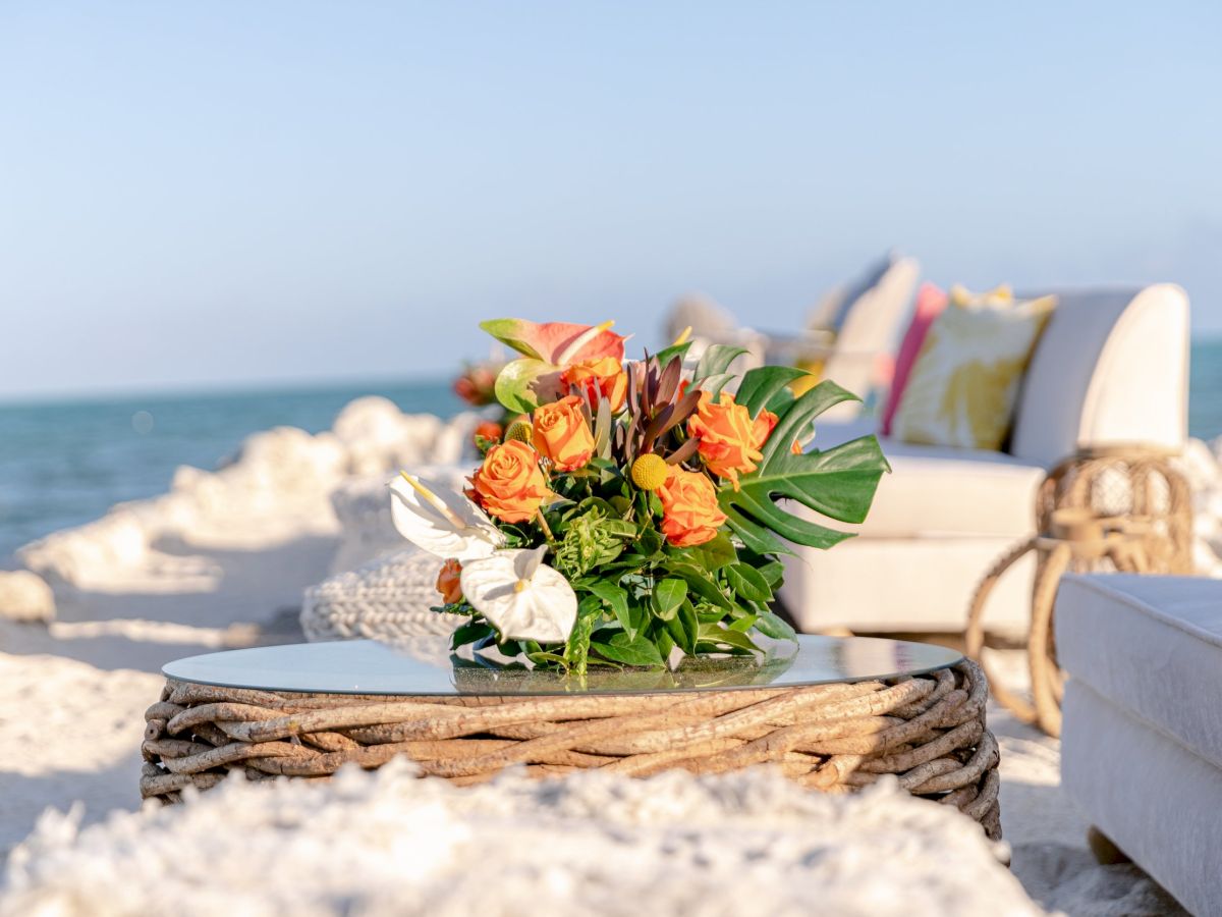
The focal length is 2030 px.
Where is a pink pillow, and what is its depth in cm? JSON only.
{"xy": [911, 346], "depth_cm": 456.4}
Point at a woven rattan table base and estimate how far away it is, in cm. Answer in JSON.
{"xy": [593, 734], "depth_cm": 201.7}
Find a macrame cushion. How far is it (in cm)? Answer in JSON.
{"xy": [379, 601], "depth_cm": 302.0}
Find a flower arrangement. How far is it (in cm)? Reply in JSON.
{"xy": [633, 502], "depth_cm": 215.0}
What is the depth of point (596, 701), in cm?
202.9
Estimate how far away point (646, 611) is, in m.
2.162
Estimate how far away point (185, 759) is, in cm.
208.1
